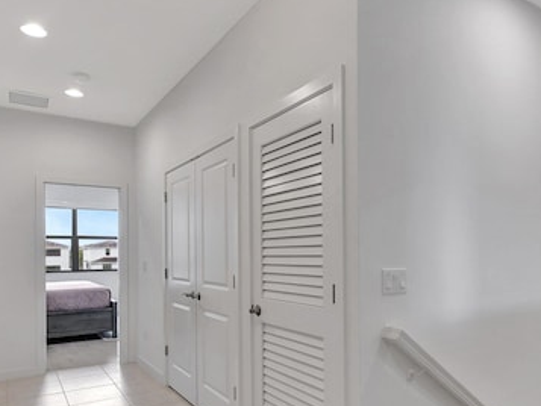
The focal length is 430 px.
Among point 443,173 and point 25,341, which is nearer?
point 443,173

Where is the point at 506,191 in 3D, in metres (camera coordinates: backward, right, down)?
(-2.44, 1.37, -0.06)

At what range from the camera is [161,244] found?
4385mm

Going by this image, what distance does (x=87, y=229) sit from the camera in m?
9.50

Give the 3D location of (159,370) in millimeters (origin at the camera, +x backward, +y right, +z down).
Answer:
(-4319, -1105, 1699)

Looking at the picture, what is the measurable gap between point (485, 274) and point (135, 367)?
4089 millimetres

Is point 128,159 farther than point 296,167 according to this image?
Yes

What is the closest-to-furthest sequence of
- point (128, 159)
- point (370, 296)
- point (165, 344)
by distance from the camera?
point (370, 296) → point (165, 344) → point (128, 159)

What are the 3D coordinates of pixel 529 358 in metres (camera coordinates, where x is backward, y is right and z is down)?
(-2.47, 1.58, 0.95)

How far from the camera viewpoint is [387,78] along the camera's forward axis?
2.01 metres

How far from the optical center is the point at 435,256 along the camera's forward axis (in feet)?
6.86

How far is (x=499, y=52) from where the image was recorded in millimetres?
2495

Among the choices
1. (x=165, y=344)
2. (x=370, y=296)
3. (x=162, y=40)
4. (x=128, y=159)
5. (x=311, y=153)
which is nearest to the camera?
(x=370, y=296)

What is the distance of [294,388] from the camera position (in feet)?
7.41

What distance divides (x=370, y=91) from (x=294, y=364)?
1434mm

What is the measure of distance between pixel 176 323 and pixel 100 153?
239 cm

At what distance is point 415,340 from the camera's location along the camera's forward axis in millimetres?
1975

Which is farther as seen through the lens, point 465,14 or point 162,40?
point 162,40

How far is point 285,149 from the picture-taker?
2.43 metres

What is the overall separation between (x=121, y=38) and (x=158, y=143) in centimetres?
139

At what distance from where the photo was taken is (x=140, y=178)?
515 centimetres

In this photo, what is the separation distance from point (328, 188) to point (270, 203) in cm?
57

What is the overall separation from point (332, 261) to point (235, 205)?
108cm
